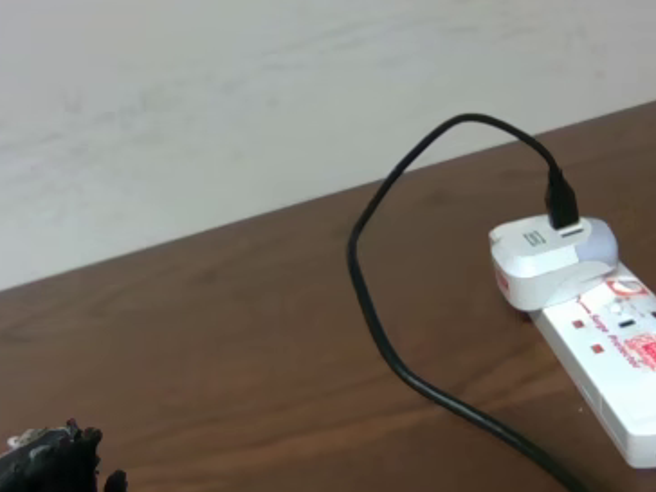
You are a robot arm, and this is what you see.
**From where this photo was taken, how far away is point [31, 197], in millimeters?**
Approximately 609 millimeters.

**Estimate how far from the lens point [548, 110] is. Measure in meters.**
Approximately 0.598 meters.

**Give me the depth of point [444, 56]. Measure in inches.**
Approximately 22.4 inches.

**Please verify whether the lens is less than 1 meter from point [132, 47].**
Yes.

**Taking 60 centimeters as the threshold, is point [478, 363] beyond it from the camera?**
No.

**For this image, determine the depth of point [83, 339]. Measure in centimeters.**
Approximately 51.0 centimeters.

